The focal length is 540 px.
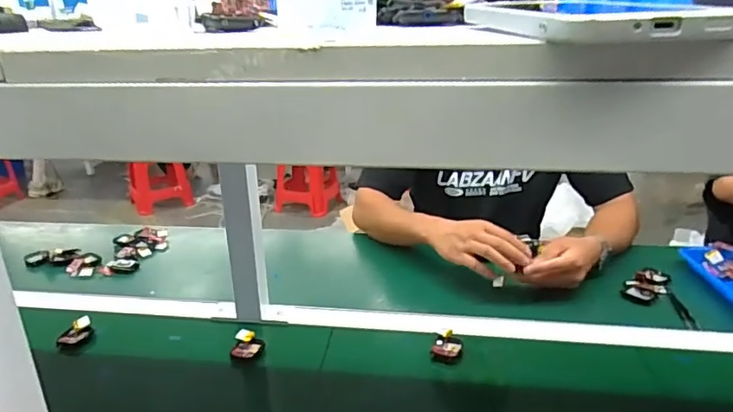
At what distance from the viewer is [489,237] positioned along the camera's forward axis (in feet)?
2.630

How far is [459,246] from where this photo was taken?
83.3 centimetres

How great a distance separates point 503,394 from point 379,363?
59.2 centimetres

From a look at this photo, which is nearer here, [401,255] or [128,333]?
[128,333]

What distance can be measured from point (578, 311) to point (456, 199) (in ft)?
1.174

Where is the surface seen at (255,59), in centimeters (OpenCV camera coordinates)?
(-5.2, -6.9, 25.1)

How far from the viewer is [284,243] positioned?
1082 mm

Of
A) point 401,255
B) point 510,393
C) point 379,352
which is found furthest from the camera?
point 510,393

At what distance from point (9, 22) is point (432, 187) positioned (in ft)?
2.574

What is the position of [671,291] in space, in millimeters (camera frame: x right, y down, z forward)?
(453, 127, 814)

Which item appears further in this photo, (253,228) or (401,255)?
(401,255)

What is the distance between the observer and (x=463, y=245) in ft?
2.709

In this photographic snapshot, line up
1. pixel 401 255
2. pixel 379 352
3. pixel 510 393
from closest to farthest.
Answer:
1. pixel 379 352
2. pixel 401 255
3. pixel 510 393

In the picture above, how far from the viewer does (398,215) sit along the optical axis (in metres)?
0.945

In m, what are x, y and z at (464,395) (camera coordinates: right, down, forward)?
(0.220, 0.426, 1.211)

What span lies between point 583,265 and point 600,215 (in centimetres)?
23.1

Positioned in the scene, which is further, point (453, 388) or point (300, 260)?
point (453, 388)

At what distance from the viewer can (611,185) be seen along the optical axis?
1051 millimetres

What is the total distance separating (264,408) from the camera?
2.704 ft

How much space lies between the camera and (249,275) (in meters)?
0.755

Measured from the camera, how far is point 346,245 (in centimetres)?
108.6

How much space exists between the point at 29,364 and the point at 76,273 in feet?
2.144

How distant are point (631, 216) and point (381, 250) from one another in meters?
0.461
